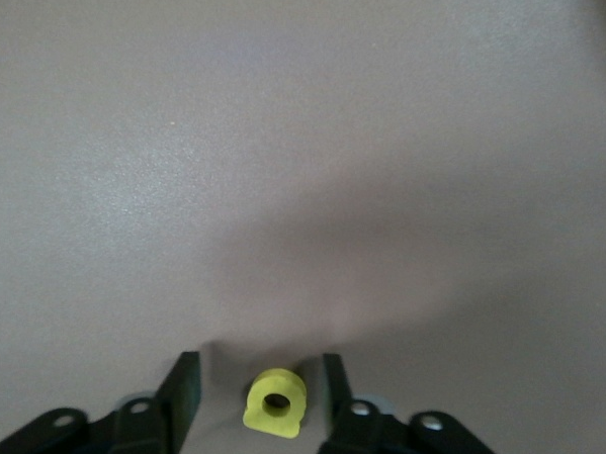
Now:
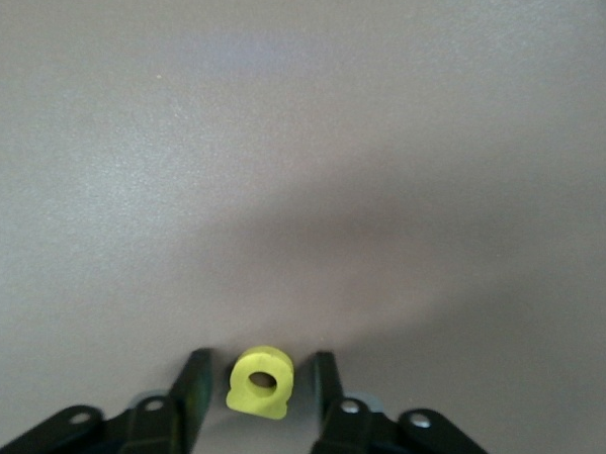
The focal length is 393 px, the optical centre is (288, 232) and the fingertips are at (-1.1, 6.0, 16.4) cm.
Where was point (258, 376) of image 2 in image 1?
[273, 398]
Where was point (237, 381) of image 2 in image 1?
[253, 402]
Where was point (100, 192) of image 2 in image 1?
[106, 196]
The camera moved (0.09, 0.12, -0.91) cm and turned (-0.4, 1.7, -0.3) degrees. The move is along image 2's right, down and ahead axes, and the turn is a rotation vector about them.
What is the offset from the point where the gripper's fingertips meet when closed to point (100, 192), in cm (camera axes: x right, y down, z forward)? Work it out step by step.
In image 1: (106, 196)
Lens distortion: small
Without the rotation = (106, 196) rotated by (0.4, -1.7, 0.3) degrees = (92, 192)
Disparity in x = 92 - 100 = -8 px, too small to triangulate
Depth ≈ 15.3 cm
Right of the camera = (x - centre x) × depth / focal length = (100 - 288) × 15.3 / 393 = -7.3 cm
Down from the camera = (y - centre y) × depth / focal length = (192 - 232) × 15.3 / 393 = -1.6 cm
From the fingertips = (right, down, depth) - fingertips = (-7.3, -1.6, 15.3) - (-1.1, 6.0, 16.4) = (-6.2, -7.6, -1.1) cm
If I closed now, would that point be between the fingertips? no
